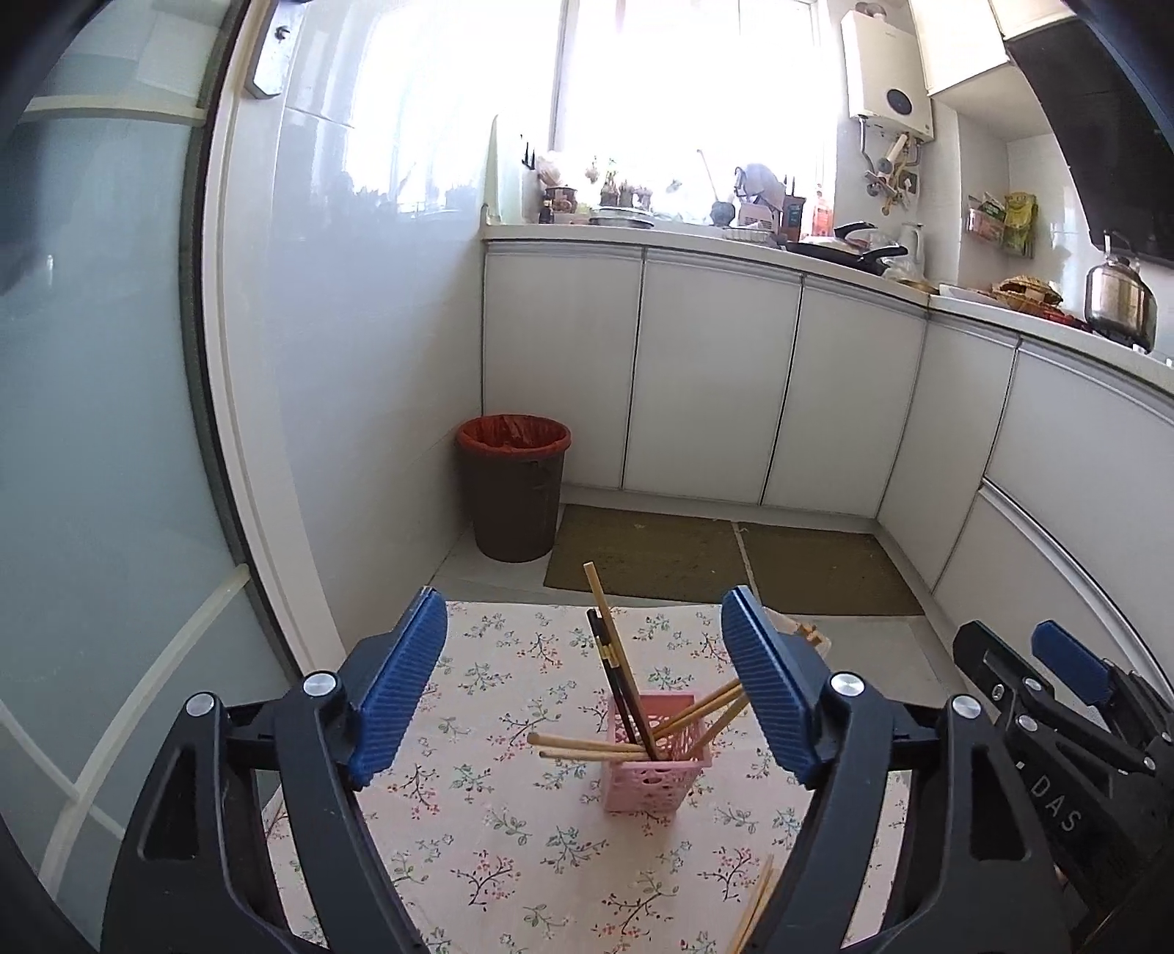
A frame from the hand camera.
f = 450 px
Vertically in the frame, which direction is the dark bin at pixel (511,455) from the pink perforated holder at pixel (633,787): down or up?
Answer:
up
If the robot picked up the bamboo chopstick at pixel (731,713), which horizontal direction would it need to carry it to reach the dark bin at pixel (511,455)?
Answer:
left
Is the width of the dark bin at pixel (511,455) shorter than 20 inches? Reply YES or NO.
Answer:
YES
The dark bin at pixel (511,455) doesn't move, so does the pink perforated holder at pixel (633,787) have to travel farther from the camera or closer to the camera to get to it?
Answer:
farther
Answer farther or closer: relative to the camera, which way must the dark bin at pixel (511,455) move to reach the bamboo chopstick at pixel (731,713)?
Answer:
closer
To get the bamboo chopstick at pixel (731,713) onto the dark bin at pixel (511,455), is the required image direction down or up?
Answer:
up
